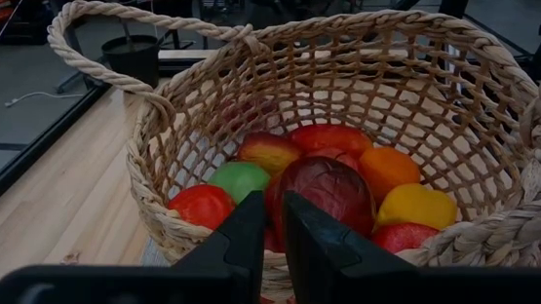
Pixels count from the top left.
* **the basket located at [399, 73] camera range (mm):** 322
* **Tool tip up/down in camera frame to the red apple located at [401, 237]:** down
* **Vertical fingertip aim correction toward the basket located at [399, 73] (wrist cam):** up
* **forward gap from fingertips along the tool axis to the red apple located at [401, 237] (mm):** 100
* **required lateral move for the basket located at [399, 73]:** right
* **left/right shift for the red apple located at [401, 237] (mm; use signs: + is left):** -101
